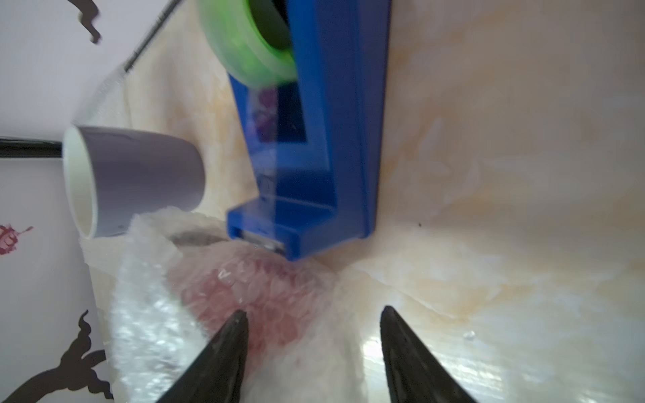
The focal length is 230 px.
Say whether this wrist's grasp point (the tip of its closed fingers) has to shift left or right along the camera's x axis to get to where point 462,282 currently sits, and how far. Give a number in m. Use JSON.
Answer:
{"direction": "right", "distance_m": 0.074}

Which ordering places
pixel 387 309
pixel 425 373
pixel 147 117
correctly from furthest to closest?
pixel 147 117
pixel 387 309
pixel 425 373

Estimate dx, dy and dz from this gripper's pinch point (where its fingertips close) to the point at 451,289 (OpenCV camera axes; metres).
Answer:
(0.071, -0.004, 0.023)

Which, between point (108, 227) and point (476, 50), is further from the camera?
point (108, 227)

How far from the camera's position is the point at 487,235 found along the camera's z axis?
0.11 m

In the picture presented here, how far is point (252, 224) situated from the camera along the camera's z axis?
10.0cm

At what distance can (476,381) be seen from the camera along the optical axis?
0.12m

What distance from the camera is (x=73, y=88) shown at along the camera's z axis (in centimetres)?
40.6

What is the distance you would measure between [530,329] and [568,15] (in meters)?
0.12

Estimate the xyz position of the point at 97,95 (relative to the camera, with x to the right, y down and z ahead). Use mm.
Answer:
(-365, -154, 377)

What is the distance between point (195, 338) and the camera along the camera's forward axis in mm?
92

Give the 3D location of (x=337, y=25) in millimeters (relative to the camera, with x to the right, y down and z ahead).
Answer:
(8, -58, 84)

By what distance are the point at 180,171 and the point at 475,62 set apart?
0.23 meters

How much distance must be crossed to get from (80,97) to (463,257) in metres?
0.65

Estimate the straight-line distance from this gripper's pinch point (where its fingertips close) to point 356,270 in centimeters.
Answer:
5.9

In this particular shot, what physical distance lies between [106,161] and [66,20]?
26.3cm

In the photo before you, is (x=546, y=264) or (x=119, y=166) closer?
(x=546, y=264)

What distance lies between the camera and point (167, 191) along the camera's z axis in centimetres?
20.3

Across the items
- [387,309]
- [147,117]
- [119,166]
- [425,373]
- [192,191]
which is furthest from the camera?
[147,117]

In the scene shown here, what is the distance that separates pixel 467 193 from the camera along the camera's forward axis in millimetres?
109

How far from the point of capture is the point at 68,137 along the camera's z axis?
0.614 ft

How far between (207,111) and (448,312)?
0.798 feet

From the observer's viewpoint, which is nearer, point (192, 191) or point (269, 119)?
point (269, 119)

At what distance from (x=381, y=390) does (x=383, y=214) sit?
0.11 m

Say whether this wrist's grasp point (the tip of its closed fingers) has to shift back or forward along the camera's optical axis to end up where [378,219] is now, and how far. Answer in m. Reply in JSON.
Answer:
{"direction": "forward", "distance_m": 0.040}

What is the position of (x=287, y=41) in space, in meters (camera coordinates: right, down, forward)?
(-0.011, -0.056, 0.088)

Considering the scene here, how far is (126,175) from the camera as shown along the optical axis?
17.5cm
